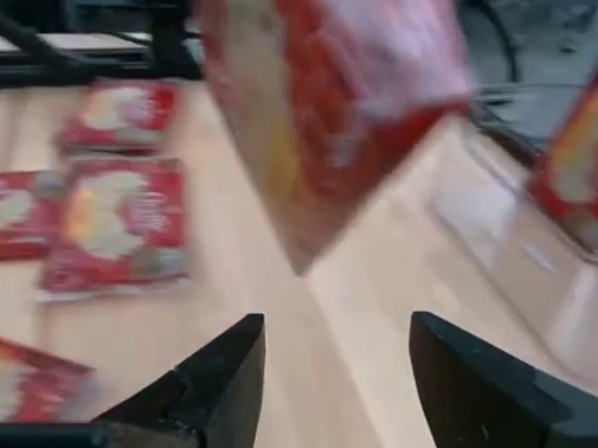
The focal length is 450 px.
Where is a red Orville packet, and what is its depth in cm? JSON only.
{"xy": [118, 242], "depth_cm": 34.7}
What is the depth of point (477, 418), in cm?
7.4
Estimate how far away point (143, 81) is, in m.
0.555
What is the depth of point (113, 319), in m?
0.312
